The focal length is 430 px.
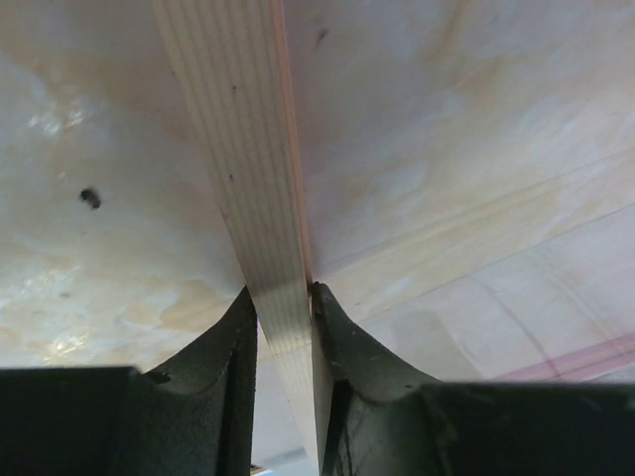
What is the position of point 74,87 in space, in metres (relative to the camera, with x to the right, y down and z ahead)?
(-0.045, -0.028, 0.075)

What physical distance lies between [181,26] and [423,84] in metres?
0.056

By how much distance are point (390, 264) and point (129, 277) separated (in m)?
0.092

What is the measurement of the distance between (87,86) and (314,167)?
55 mm

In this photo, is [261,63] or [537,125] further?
[537,125]

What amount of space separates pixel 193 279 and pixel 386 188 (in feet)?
0.213

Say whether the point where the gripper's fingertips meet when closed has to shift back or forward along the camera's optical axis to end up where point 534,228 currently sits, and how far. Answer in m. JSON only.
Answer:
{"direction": "forward", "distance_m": 0.028}

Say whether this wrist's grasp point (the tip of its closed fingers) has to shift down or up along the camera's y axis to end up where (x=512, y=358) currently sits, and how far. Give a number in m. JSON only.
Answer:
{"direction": "down", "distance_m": 0.071}

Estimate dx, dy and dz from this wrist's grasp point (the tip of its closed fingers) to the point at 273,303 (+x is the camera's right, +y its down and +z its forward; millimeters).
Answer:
(-5, 4, 4)

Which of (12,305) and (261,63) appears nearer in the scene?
(261,63)

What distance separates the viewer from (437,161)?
0.125 meters

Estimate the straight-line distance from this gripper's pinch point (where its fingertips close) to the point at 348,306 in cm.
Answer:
4.2

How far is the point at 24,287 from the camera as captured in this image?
4.38 inches

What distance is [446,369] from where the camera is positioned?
0.301 meters

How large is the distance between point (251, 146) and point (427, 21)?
0.045 meters

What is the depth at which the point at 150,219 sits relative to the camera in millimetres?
108

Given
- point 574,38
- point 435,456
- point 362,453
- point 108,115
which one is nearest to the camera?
point 435,456

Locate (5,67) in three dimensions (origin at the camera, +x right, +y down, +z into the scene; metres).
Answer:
(-0.054, -0.029, 0.069)

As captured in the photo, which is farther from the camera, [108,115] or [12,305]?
[12,305]

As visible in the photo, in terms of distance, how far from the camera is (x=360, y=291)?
17.4cm

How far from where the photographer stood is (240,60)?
8.1cm

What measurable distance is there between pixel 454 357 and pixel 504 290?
0.083 m

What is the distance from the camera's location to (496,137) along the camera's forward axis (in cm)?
12.5

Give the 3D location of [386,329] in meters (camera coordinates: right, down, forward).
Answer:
(0.034, 0.045, 0.215)

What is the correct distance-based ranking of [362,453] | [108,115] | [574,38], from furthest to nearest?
[574,38] > [108,115] > [362,453]

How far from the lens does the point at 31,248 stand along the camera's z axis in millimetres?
101

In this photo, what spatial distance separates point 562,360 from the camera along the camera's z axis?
38.1cm
